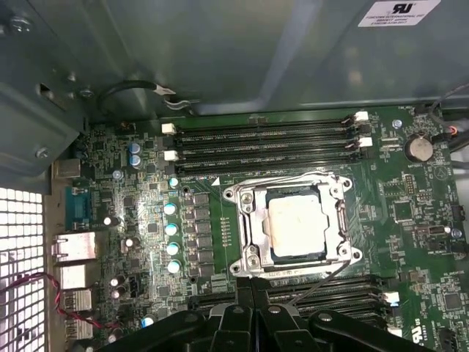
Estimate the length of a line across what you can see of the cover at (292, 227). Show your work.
Real size ≈ 7.5 cm
Opposite edges: (288, 176), (297, 276)
Apparent size = √((297 - 288)² + (276 - 176)²) = 100 px
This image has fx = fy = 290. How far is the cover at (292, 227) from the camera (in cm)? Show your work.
Distance = focal length × real size / apparent size = 290 × 7.5 / 100 = 21.8 cm
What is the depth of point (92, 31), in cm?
12.6
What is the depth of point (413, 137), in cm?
23.8
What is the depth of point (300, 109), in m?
0.238
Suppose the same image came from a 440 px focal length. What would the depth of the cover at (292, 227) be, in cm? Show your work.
Distance = focal length × real size / apparent size = 440 × 7.5 / 100 = 33.0 cm
